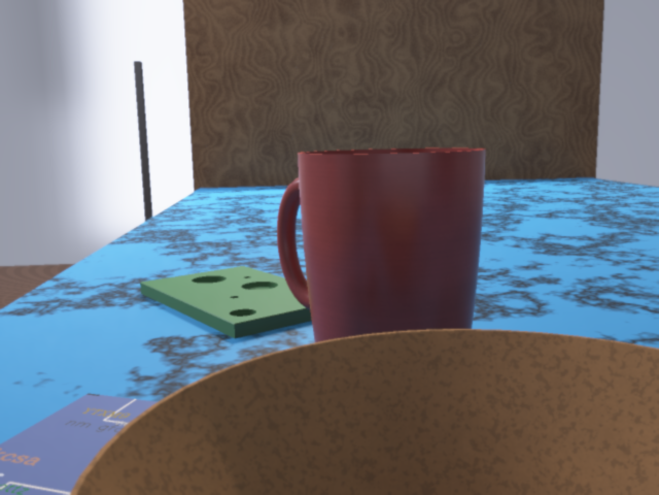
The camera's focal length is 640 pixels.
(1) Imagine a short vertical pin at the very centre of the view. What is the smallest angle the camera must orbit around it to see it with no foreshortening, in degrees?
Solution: about 10°
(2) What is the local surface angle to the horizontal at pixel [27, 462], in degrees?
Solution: about 0°
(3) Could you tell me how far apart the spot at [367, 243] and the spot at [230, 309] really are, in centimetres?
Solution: about 14.6 centimetres
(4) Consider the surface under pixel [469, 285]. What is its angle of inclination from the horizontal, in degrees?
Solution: about 85°
